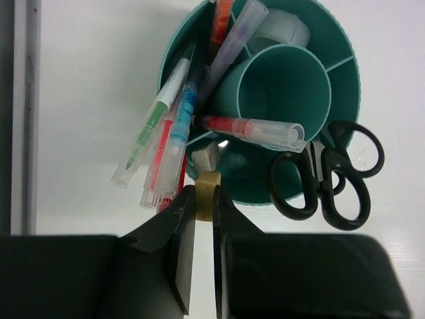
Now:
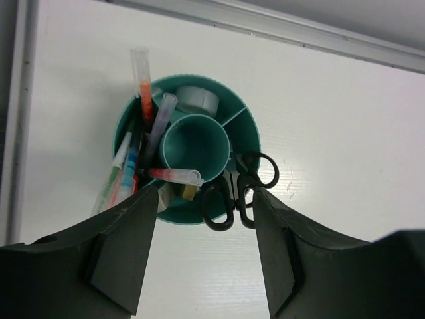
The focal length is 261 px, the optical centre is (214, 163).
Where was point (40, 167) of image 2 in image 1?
[57, 115]
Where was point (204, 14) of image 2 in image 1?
out of view
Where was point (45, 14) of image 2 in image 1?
out of view
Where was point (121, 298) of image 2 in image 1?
on the gripper
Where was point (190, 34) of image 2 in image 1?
out of view
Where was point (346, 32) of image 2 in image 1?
out of view
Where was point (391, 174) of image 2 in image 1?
out of view
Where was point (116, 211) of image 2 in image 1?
on the gripper
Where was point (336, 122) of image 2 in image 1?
out of view
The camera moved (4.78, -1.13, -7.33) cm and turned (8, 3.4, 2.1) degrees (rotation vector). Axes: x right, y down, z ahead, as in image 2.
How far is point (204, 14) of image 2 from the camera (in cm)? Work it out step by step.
Match in image 1: out of view, so can't triangulate
Depth by eye ≈ 37.5 cm
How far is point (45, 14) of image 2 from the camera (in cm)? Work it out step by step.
Match in image 1: out of view, so can't triangulate
Depth by eye ≈ 30.3 cm
